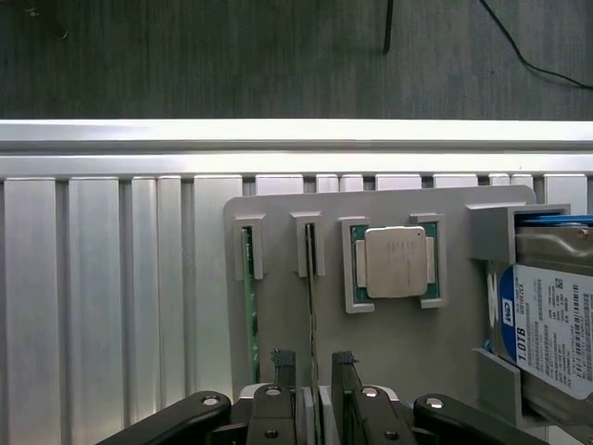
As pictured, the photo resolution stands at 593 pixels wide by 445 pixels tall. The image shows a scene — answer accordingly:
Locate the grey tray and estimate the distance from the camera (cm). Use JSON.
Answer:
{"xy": [278, 213], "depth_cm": 23.3}

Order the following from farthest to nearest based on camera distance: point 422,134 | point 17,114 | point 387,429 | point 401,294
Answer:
point 17,114
point 422,134
point 401,294
point 387,429

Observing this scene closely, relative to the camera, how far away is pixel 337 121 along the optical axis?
243 millimetres

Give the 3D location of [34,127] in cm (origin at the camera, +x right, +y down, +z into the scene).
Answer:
(-16.7, -6.3, 23.0)

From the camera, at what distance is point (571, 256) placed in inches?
6.63

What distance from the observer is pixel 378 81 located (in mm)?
1104

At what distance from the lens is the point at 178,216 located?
236 mm

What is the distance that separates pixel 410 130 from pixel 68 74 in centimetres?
113.5

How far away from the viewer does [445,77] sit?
112.1cm

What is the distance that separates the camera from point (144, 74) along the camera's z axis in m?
1.050

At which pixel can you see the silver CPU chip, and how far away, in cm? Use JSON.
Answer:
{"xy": [396, 262], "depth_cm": 22.3}

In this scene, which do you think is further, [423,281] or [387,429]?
[423,281]

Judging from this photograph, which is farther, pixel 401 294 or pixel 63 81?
pixel 63 81

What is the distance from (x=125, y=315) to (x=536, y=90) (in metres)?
1.350

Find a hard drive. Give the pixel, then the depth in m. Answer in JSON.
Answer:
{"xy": [546, 314], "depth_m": 0.185}

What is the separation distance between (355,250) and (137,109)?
102.1cm

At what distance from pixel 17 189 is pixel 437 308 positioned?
281mm

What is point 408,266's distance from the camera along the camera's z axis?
0.223 m

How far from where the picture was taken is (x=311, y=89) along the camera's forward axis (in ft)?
3.565

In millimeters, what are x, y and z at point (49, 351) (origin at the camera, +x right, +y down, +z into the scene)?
(-157, 80, 230)
